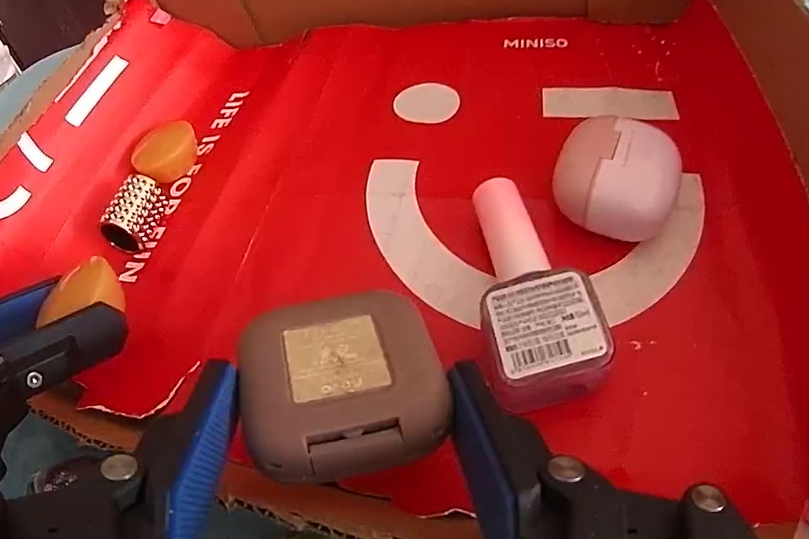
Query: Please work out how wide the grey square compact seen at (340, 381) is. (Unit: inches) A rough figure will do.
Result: 2 inches
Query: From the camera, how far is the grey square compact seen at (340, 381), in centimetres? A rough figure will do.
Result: 11 centimetres
